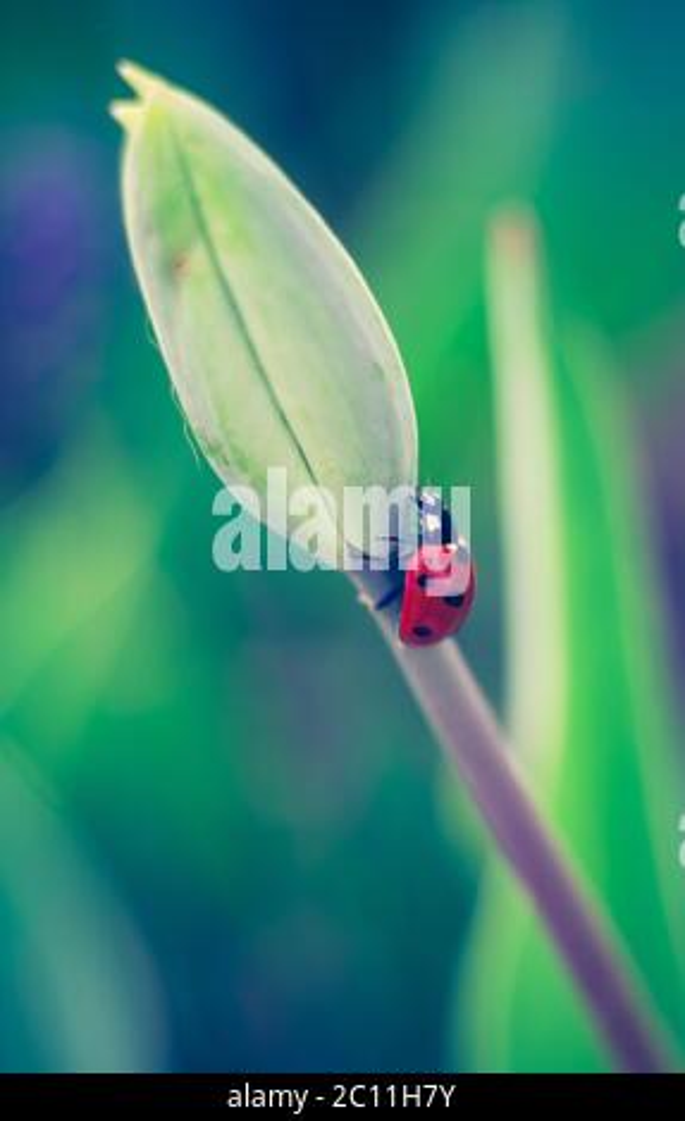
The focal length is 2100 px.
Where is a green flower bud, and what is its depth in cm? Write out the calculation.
Position in the image: (256, 308)
Edges: (122, 65), (356, 542)
Size in pixels = √((356 - 122)² + (542 - 65)²) = 531 px
Real size ≈ 2.6 cm
Distance = focal length · real size / size in pixels = 2100 · 2.6 / 531 = 10.3 cm
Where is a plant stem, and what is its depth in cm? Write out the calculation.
Position in the image: (523, 838)
Edges: (366, 571), (657, 1067)
Size in pixels = √((657 - 366)² + (1067 - 571)²) = 575 px
Real size ≈ 3.3 cm
Distance = focal length · real size / size in pixels = 2100 · 3.3 / 575 = 12.1 cm
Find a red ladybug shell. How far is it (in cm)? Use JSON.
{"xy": [435, 595], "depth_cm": 11.3}
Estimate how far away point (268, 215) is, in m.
0.101
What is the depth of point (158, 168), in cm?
10.0
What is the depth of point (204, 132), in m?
0.100
